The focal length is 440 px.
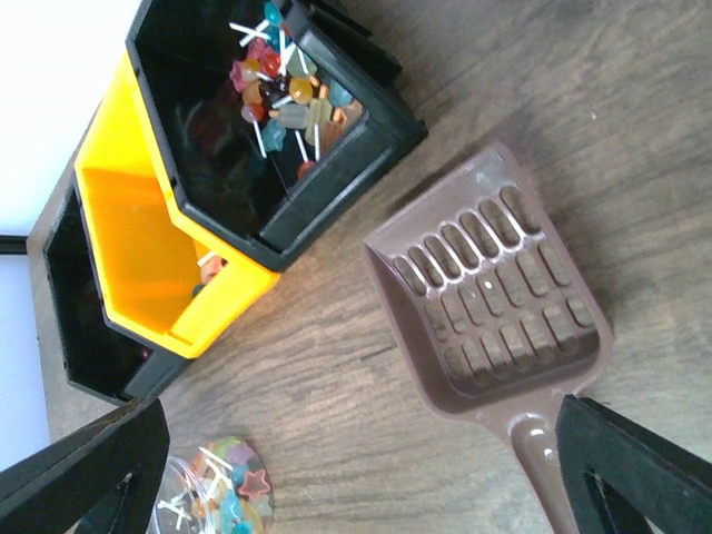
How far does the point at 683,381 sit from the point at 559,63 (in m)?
0.132

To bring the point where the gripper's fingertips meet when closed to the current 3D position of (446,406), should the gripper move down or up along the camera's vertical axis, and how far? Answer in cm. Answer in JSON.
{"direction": "down", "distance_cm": 2.9}

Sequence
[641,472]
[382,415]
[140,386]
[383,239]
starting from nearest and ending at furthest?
[641,472] < [383,239] < [382,415] < [140,386]

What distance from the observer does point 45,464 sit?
6.5 cm

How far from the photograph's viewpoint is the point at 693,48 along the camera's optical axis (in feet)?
0.493

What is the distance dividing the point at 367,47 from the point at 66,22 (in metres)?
0.437

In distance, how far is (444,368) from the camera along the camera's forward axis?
0.703 ft

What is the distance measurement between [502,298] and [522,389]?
0.041 m

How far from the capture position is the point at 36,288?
739 mm

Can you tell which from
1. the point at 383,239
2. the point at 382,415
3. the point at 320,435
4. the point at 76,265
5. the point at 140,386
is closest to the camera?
the point at 383,239

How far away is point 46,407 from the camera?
2.295ft

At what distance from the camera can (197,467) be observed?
32.7 cm

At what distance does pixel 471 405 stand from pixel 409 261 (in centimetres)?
7.3

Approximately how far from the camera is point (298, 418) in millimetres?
291

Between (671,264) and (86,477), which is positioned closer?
(86,477)

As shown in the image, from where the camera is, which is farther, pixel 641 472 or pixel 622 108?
pixel 622 108

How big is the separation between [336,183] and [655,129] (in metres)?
0.132

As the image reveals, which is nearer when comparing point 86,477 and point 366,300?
point 86,477

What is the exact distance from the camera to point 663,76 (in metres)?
0.156

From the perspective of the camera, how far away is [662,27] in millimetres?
156

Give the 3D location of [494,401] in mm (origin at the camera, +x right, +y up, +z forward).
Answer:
(59, -56, 181)

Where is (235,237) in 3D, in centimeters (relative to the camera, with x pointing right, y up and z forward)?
(-6.5, 1.6, 23.9)

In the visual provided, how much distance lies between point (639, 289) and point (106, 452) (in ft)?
0.576

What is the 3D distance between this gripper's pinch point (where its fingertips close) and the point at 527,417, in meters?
0.101

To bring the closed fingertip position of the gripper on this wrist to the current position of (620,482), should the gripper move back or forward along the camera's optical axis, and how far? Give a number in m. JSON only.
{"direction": "back", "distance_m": 0.022}

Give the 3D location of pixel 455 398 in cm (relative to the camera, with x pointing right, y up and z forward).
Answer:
(4.8, -6.2, 20.4)

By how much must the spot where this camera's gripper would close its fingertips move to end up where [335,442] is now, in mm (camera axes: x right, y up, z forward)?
(-13, -74, 174)
